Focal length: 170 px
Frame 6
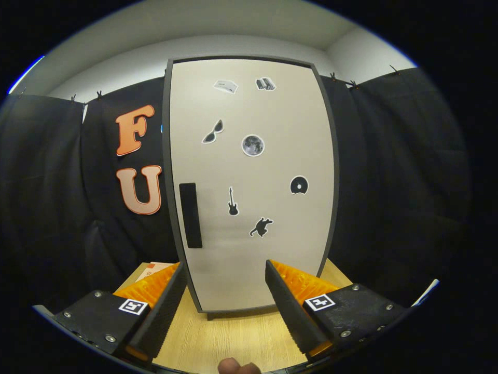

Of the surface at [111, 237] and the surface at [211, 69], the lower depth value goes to the surface at [211, 69].
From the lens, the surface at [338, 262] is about 99 cm away.
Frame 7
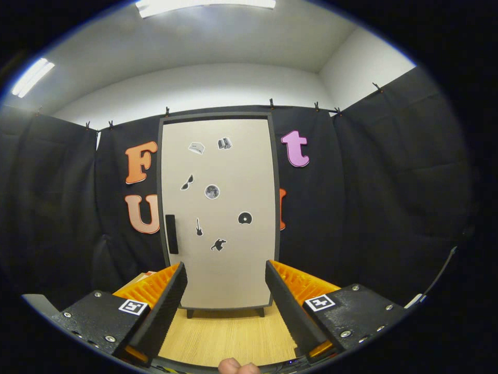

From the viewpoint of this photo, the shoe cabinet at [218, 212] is 46 cm away.
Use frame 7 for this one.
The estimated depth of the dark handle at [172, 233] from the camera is 43 cm.
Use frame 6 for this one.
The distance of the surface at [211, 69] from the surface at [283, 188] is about 31 cm.
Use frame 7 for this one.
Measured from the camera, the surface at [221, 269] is 46 cm away.
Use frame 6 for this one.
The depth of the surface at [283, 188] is 32 cm.
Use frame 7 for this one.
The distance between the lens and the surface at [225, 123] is 47 cm.
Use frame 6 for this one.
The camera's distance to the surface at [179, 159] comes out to 28 cm.
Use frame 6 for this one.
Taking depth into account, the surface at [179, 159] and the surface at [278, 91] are 25 cm apart.
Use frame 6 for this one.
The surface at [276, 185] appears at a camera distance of 31 cm.
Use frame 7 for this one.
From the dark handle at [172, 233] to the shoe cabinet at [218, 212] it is 15 cm.
